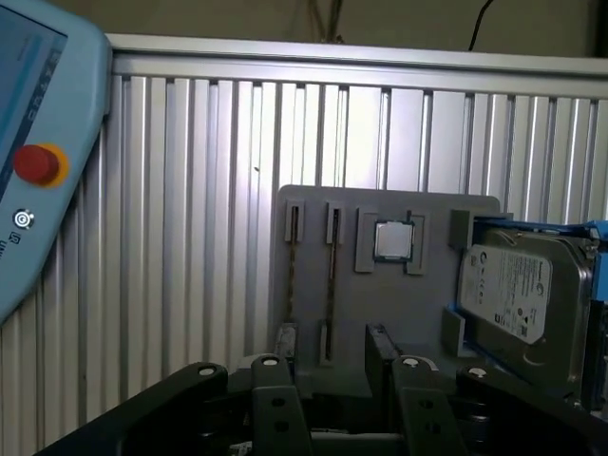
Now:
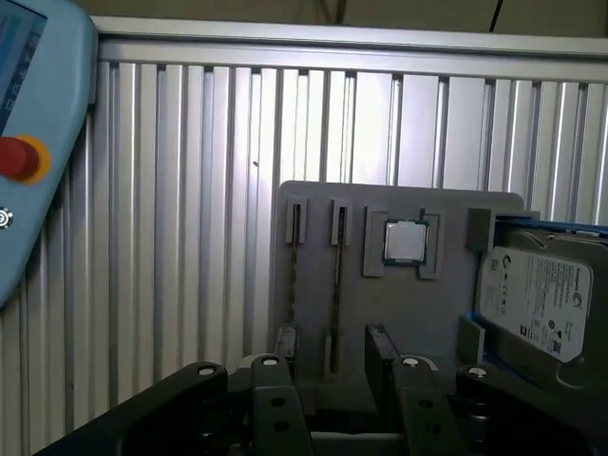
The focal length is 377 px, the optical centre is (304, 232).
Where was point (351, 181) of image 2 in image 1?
[344, 185]
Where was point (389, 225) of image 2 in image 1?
[378, 225]
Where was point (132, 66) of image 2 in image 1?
[143, 79]
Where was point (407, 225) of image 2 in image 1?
[395, 225]
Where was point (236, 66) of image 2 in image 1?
[238, 79]
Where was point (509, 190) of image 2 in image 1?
[487, 192]
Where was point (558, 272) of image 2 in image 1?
[525, 265]
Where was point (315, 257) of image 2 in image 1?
[312, 255]
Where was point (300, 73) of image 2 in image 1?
[298, 87]
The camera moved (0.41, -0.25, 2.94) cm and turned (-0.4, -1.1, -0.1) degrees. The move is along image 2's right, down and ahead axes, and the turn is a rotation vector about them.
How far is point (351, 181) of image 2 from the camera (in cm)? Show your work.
In image 1: (344, 185)
Lens distortion: small
With the camera's turn undone = (344, 185) rotated by (0.4, 1.1, 0.1) degrees = (351, 182)
Disparity in y = 182 - 181 = 1 px, too small to triangulate
Depth by eye ≈ 32.0 cm
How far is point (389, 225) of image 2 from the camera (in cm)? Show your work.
In image 1: (378, 225)
Lens distortion: small
With the camera's turn undone = (378, 225) rotated by (0.4, 1.1, 0.1) degrees = (386, 222)
Disparity in x = 386 - 389 = -3 px, too small to triangulate
Depth by eye ≈ 30.4 cm
